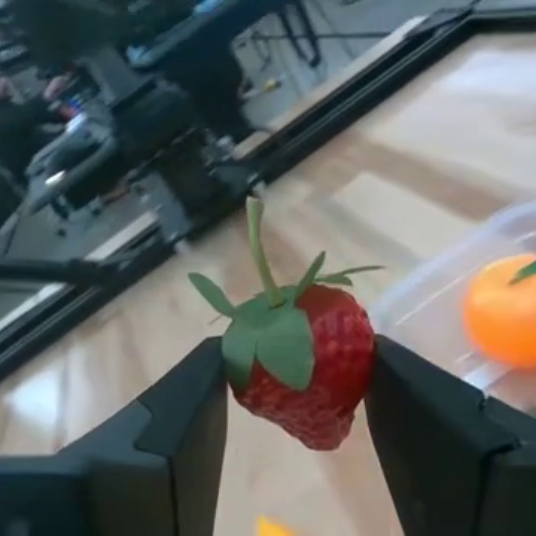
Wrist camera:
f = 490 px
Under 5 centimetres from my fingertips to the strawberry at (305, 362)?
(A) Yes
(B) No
A

